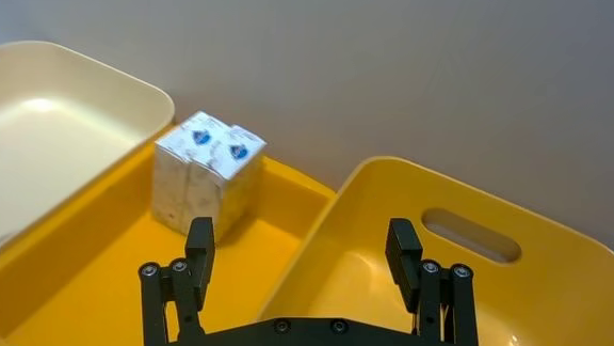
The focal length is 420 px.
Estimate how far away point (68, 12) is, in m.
0.460
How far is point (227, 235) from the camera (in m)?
0.402
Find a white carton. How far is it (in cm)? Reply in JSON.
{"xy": [196, 134], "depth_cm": 35.6}
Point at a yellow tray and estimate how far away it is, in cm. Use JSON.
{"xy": [47, 313], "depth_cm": 32.3}
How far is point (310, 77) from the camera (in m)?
0.350
